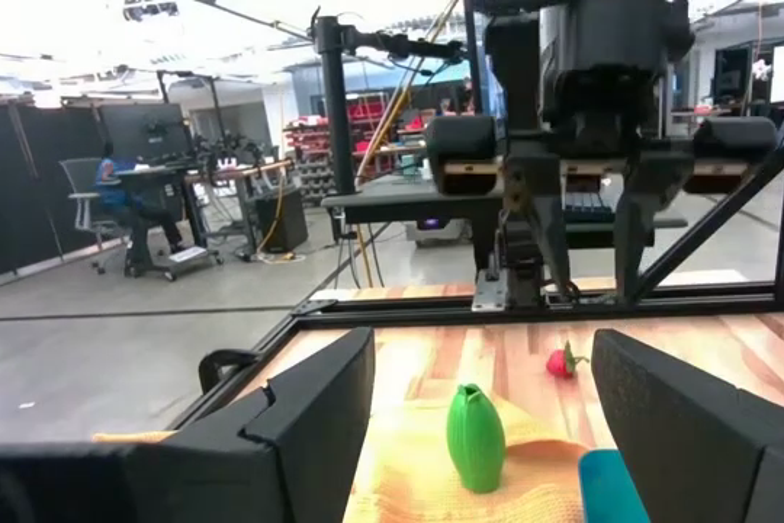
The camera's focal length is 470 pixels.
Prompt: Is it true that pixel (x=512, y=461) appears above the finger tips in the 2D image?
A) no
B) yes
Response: A

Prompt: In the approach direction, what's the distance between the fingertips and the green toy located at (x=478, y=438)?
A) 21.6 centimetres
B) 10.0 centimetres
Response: A

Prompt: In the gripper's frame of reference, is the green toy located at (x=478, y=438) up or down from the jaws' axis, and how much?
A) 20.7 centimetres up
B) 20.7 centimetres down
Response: B

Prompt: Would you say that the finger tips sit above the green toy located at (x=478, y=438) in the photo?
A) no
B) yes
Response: B

